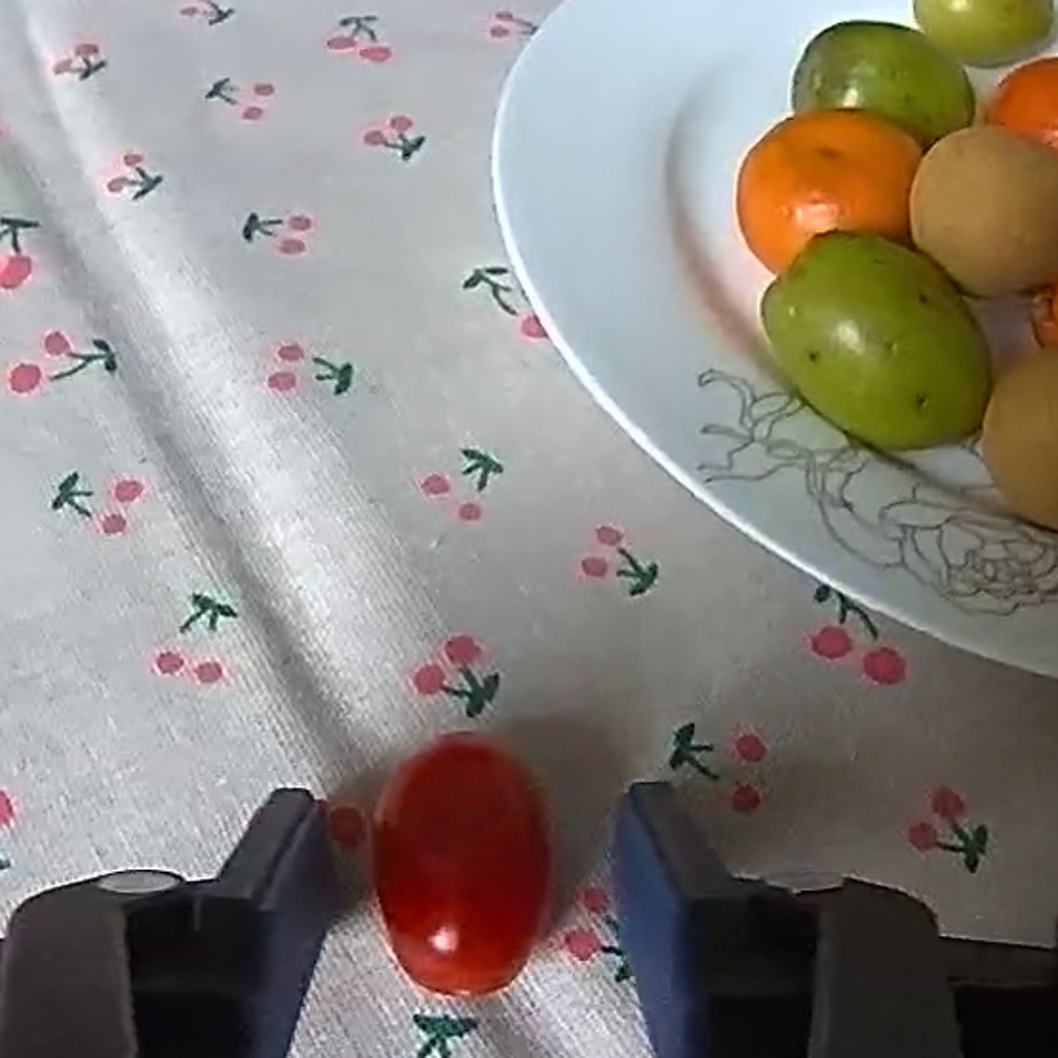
the tomato seen at column 465, row 861 camera range ... 15.4 cm
the tomato seen at column 465, row 861 real width ... 2.0 cm
estimated depth of the white plate ... 25.9 cm
distance the white plate seen at column 646, row 88 to the tomato seen at column 465, row 861 ... 16.0 cm
